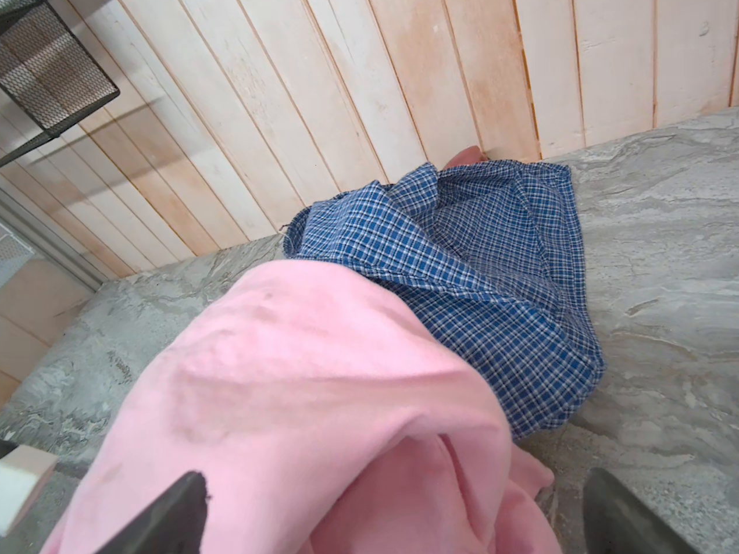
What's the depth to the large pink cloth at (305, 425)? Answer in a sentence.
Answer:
In this image, the depth of the large pink cloth is roughly 13.6 centimeters.
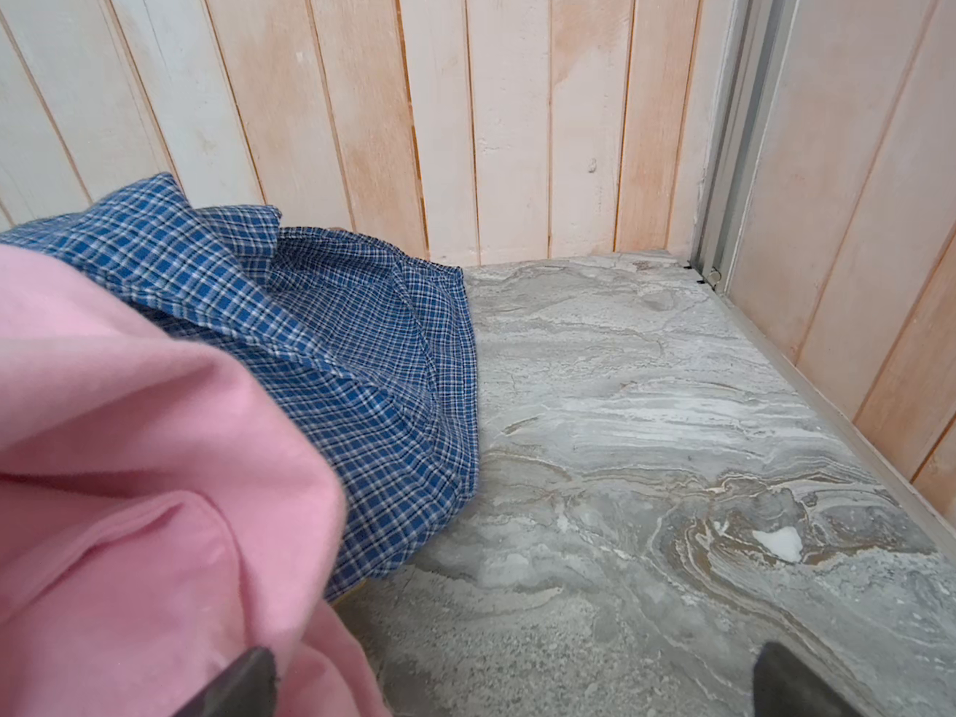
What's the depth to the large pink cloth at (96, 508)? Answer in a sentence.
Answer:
In this image, the depth of the large pink cloth is roughly 10.0 centimeters.
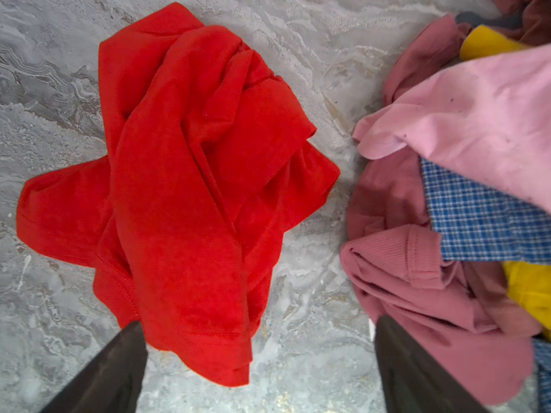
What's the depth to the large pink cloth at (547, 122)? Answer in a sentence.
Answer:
In this image, the depth of the large pink cloth at (547, 122) is roughly 19.5 centimeters.
